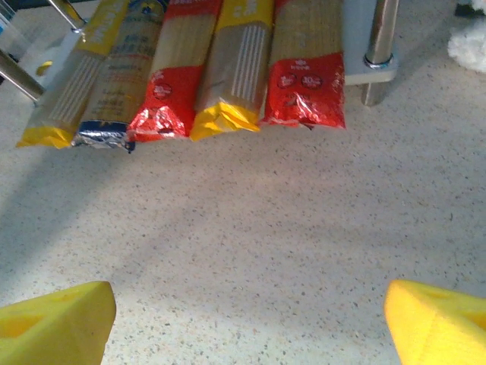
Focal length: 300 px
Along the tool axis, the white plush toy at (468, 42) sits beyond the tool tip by 30.8 centimetres.
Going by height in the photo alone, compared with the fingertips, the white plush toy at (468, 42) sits higher.
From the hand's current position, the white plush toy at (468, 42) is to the right.
